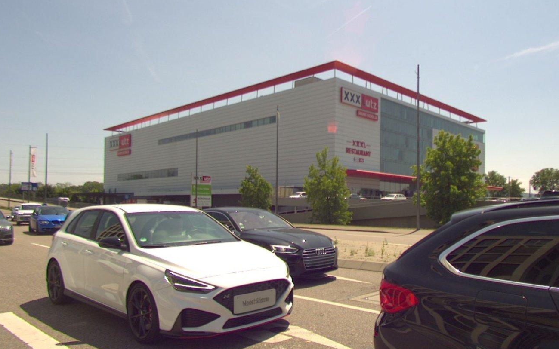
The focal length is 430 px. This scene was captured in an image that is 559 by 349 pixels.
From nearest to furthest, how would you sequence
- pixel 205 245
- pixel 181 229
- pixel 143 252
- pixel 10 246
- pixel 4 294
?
pixel 143 252
pixel 205 245
pixel 181 229
pixel 4 294
pixel 10 246

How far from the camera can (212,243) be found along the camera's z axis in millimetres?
5227

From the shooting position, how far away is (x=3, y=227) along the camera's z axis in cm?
1660

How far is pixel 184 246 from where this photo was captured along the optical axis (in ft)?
16.5

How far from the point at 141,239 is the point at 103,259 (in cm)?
51

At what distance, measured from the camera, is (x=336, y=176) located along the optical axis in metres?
42.6

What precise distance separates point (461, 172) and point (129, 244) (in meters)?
32.3

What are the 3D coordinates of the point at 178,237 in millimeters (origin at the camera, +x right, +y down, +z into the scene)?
(-1490, 916, 6490)

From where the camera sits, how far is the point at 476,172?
31784 millimetres

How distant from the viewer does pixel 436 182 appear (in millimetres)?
33717

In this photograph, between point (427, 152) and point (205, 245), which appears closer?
point (205, 245)

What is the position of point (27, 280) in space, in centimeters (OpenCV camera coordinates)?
(-487, 201, 866)

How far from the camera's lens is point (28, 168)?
77.9 meters

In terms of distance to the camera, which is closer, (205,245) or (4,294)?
(205,245)

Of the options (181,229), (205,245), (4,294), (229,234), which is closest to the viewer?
(205,245)

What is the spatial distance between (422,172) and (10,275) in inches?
1224

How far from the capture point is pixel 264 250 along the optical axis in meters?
5.36

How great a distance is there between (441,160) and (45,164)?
5539 centimetres

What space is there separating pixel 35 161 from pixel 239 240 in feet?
273

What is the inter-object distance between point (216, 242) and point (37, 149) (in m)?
83.7

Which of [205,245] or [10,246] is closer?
[205,245]

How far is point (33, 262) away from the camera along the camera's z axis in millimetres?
11309

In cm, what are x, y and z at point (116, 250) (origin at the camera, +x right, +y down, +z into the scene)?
(-189, 87, 515)
